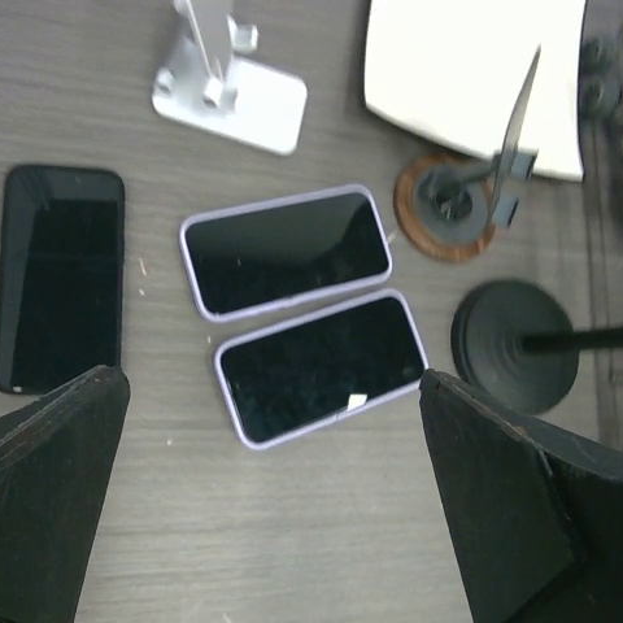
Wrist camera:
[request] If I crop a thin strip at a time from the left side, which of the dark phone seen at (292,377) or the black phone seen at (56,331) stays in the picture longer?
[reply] the dark phone
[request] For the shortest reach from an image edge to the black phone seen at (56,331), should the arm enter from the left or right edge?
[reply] left
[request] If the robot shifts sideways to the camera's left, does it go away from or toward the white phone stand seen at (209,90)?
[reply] toward
